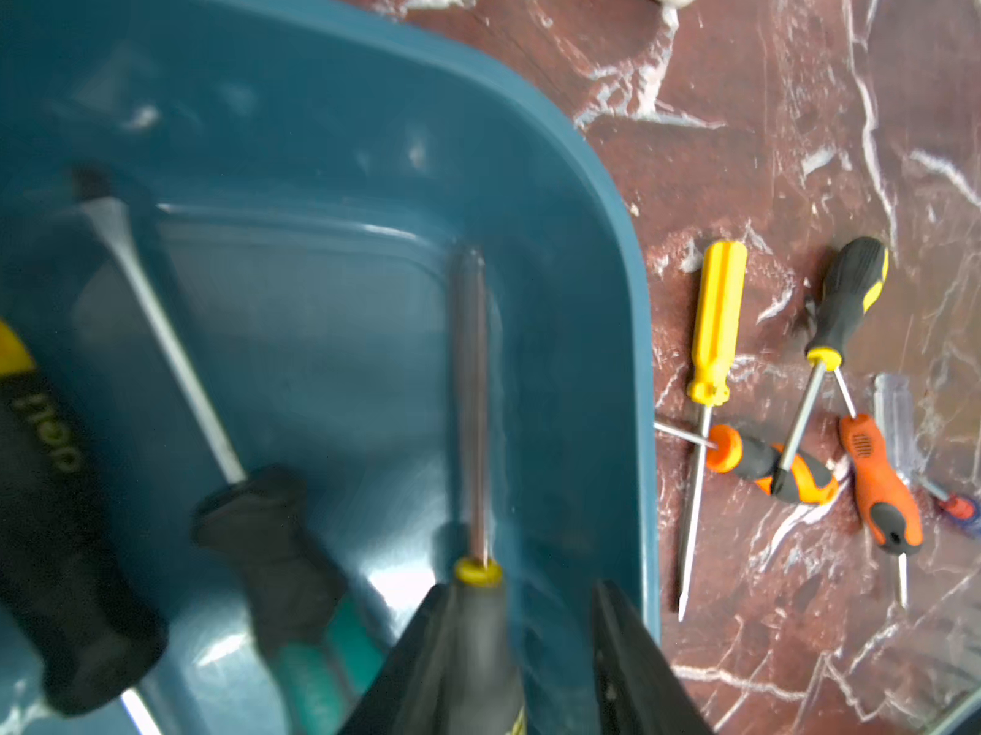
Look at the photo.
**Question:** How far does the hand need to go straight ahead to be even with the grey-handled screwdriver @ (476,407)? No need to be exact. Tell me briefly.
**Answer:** The grey-handled screwdriver @ (476,407): 6 cm.

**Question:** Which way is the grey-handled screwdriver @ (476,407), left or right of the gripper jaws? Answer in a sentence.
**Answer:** I'd say left.

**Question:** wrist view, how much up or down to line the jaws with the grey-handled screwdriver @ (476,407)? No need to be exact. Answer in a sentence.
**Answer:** Jog 1 cm up.

